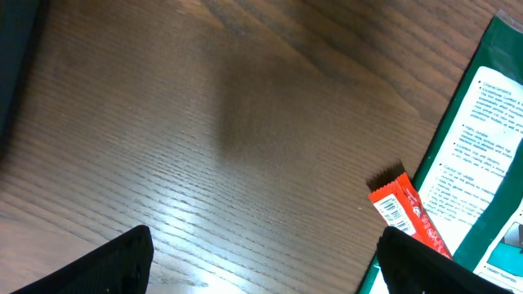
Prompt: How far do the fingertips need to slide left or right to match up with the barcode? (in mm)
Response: right: 92 millimetres

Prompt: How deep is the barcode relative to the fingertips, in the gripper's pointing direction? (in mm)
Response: 83 millimetres

